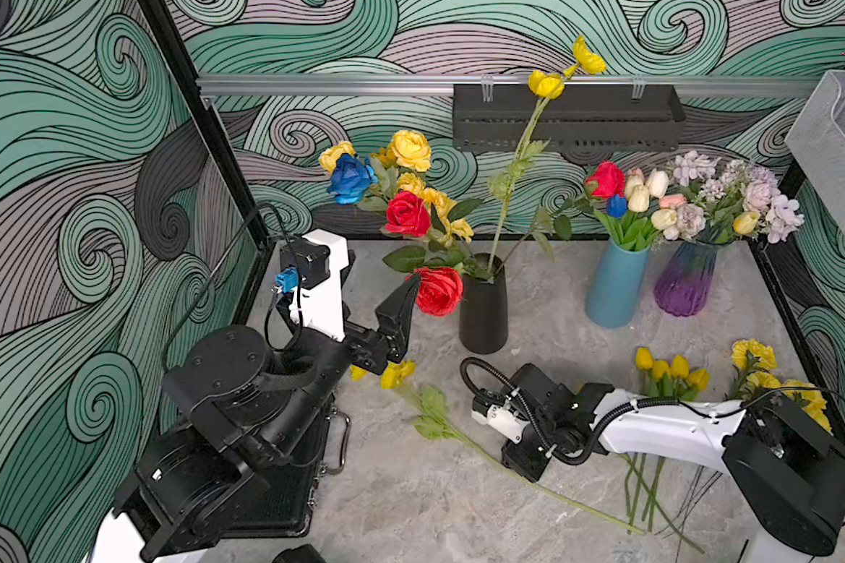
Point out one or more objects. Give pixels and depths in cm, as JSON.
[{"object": "black corner frame post", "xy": [782, 196], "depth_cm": 87.5}, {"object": "pink lilac flower bunch", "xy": [725, 197], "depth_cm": 90.6}, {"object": "black left corner post", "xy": [225, 163], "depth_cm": 108.7}]
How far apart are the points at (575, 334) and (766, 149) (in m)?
0.56
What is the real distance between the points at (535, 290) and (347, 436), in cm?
48.3
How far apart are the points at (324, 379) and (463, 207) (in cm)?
33.9
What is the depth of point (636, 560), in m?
0.80
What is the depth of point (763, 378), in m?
0.94
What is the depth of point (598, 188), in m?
0.75
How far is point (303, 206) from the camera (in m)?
1.22
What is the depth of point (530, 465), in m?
0.78
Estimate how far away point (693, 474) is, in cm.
87.1
